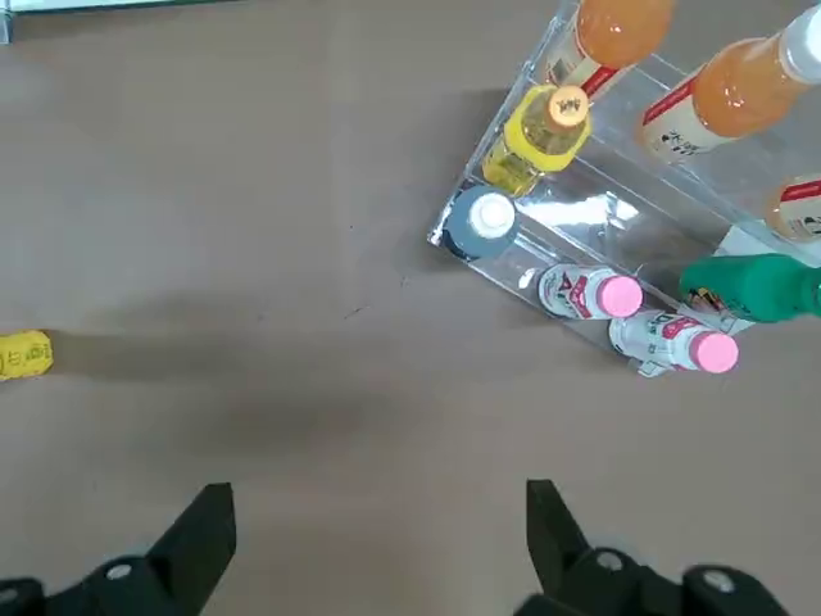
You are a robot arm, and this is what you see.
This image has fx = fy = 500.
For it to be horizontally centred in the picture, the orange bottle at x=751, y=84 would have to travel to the left.
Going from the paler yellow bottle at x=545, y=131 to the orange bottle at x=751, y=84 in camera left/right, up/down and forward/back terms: 11.8 cm to the right, 1.3 cm up and 5.0 cm back.
